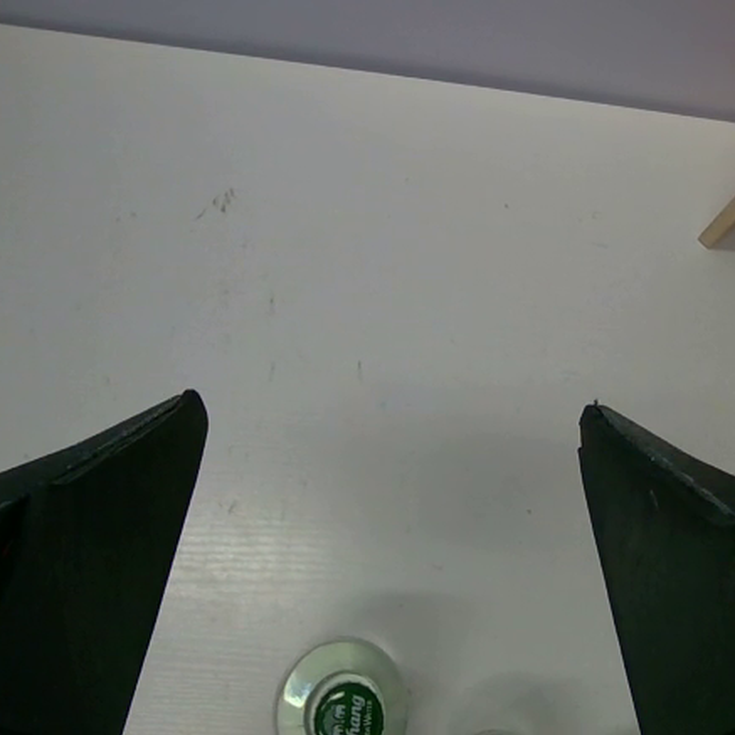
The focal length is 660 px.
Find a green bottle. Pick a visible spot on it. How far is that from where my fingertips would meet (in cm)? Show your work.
Where the fingertips would meet: at (390, 415), depth: about 14.9 cm
Green bottle: at (345, 690), depth: about 25.7 cm
Ahead = object depth - fingertip depth = 25.7 - 14.9 = 10.8 cm
Right of the fingertips: about -2.2 cm
Down from the fingertips: about 12.1 cm
Total distance = sqrt(ahead^2 + right^2 + down^2) = sqrt(10.8^2 + (-2.2)^2 + 12.1^2) = 16.4 cm
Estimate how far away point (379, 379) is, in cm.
49.9
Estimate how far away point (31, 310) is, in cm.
48.2
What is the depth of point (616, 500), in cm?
12.3
